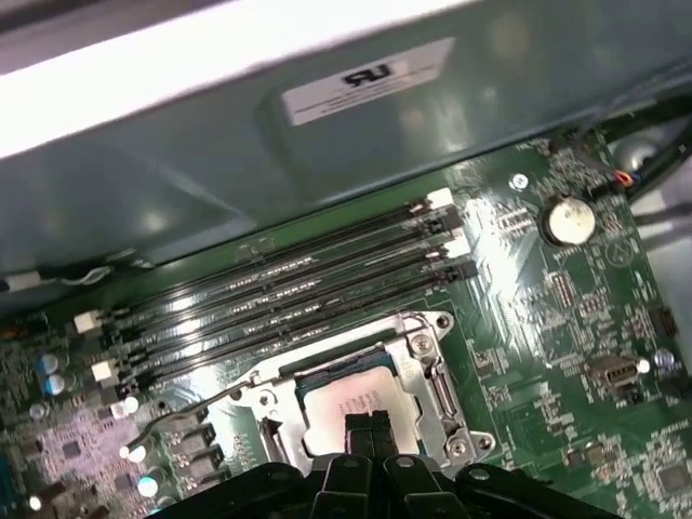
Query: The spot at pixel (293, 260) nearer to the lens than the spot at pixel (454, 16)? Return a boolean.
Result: false
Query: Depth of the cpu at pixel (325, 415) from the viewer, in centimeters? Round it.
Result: 18 centimetres
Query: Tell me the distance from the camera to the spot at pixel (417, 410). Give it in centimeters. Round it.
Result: 18 centimetres
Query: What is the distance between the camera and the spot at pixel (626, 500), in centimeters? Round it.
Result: 19 centimetres
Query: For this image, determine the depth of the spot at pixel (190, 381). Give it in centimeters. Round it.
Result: 18 centimetres
